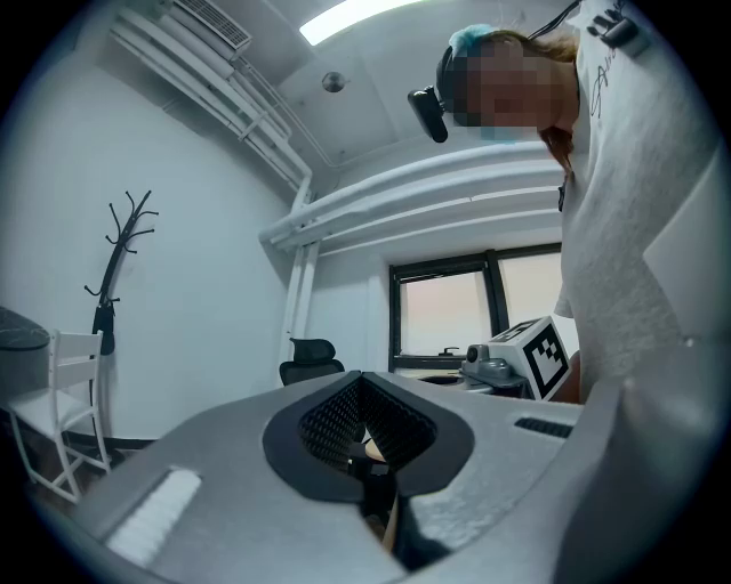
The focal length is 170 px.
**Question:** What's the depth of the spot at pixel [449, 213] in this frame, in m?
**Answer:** 1.259 metres

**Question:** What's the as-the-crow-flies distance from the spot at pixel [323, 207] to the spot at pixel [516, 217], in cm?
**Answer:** 150.8 centimetres

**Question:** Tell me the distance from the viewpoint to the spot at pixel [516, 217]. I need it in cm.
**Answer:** 102.4 centimetres

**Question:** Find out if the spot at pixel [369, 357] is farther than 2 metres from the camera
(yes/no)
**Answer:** no

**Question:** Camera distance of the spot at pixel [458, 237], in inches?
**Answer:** 48.3 inches

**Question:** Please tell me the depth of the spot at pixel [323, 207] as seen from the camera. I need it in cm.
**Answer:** 124.7 centimetres

